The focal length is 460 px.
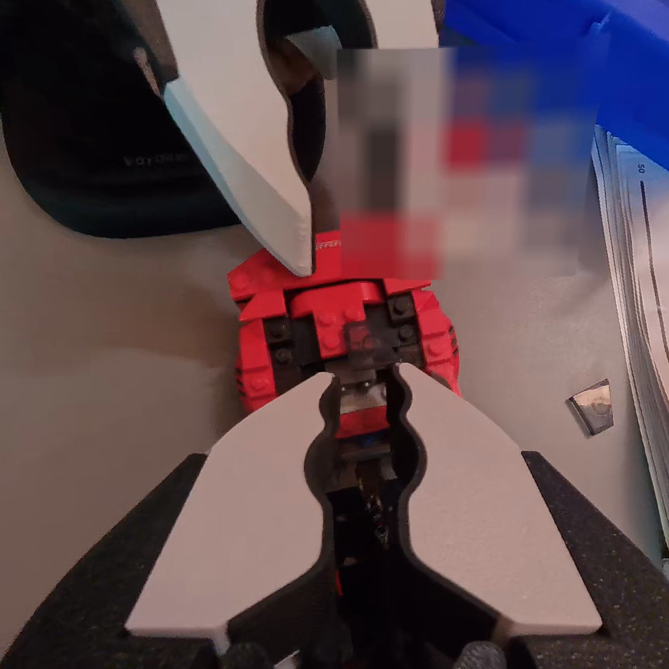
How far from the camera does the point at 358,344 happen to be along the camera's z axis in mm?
143

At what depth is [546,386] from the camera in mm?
164

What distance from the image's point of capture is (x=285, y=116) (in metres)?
0.128

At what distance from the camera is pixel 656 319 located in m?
0.165

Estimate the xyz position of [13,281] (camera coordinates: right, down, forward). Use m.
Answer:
(-0.124, -0.017, 0.196)

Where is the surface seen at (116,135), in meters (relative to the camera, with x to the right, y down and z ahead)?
(-0.081, -0.071, 0.196)

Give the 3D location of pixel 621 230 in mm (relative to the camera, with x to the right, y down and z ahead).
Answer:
(116, -40, 185)

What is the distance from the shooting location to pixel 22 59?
0.214 meters

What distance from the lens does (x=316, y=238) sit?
156 mm

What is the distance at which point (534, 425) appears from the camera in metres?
0.158

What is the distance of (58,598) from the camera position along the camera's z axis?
64mm

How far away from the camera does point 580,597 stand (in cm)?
5.8
